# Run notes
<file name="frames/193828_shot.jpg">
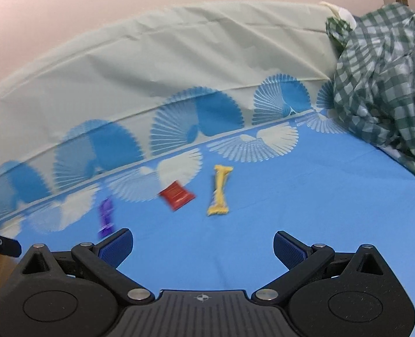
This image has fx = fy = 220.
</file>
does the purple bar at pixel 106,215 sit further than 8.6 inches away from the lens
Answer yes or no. Yes
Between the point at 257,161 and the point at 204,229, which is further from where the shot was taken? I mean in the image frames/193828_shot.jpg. The point at 257,161
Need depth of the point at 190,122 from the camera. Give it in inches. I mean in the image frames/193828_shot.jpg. Roughly 22.4 inches
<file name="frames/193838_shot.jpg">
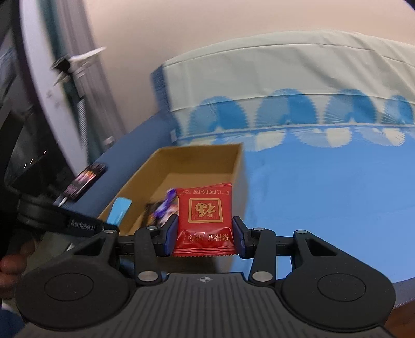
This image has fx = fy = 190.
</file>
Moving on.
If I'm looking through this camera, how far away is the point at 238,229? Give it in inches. Roughly 4.3 inches
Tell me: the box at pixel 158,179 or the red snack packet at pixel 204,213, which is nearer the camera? The red snack packet
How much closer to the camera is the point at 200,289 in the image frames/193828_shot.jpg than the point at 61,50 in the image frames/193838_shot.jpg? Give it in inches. 15.3 inches
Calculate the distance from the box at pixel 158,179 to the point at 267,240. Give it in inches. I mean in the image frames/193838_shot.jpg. Roughly 21.5 inches
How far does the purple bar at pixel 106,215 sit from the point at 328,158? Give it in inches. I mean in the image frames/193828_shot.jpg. Roughly 21.1 inches
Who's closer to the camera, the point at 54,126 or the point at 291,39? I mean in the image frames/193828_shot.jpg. The point at 54,126
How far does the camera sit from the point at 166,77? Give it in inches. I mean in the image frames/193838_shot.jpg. Roughly 30.6 inches
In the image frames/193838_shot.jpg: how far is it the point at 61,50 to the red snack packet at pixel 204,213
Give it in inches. Roughly 46.3 inches
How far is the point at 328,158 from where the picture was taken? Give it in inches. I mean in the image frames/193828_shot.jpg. Roughly 18.6 inches
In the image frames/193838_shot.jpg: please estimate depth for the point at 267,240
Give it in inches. Roughly 3.3 inches
